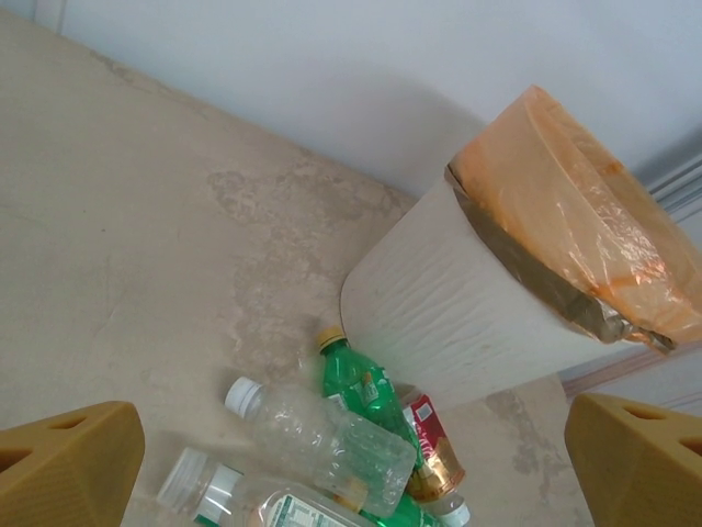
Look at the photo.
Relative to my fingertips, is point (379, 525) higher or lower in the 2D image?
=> lower
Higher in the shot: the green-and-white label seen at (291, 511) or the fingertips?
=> the fingertips
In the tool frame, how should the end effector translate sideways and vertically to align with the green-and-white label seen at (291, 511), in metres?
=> left by 0.041 m, then down by 0.220 m
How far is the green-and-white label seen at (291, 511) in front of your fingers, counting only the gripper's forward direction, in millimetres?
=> around 123 mm
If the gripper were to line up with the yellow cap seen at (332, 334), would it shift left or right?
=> left
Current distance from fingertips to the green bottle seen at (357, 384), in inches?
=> around 13.2 in
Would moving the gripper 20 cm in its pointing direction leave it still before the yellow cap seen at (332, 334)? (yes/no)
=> yes
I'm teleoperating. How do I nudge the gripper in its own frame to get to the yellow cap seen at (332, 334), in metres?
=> left by 0.018 m, then down by 0.196 m, then forward by 0.302 m
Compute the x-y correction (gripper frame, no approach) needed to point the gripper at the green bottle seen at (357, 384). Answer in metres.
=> right by 0.007 m, then down by 0.219 m
